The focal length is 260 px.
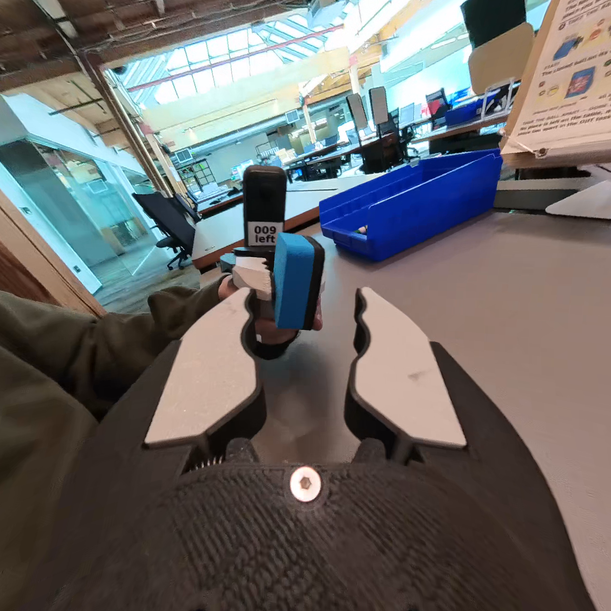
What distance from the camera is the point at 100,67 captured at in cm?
368.8

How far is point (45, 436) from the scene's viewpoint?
0.231 meters

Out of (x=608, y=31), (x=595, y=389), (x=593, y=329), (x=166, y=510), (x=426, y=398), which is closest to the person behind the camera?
(x=166, y=510)

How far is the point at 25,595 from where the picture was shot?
0.484ft

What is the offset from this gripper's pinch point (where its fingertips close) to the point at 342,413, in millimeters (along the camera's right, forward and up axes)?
(33, 87, -106)

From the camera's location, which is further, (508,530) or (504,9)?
(504,9)

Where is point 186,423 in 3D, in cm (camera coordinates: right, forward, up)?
(-3.0, 6.5, -3.0)

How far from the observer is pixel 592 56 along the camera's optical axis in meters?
0.303

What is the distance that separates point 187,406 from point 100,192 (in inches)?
259.74

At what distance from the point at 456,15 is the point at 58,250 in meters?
7.973

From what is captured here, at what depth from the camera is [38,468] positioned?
0.210 meters

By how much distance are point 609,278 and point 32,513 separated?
543mm

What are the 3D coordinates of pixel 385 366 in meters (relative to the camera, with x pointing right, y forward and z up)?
(0.026, 0.081, -0.019)

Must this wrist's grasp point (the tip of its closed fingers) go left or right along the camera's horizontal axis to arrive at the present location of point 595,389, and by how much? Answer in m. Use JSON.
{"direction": "right", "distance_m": 0.207}

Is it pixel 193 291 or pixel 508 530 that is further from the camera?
pixel 193 291

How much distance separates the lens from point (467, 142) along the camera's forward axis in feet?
6.060

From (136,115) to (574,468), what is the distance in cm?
703.1

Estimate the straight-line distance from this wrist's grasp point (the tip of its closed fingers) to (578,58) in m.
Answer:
0.476

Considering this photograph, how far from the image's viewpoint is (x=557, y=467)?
0.155 meters

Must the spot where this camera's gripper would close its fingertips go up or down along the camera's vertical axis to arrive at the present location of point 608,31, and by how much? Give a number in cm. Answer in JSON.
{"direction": "up", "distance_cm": 30.2}

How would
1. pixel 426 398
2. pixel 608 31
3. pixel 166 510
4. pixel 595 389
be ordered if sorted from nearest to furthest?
pixel 166 510 < pixel 426 398 < pixel 595 389 < pixel 608 31

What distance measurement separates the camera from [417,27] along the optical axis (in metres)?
4.968

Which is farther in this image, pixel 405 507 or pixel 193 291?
pixel 193 291

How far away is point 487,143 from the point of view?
1757mm

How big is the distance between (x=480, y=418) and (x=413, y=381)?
18 mm

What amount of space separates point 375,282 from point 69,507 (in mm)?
399

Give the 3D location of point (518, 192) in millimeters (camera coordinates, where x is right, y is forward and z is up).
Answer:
(435, 523, 231)
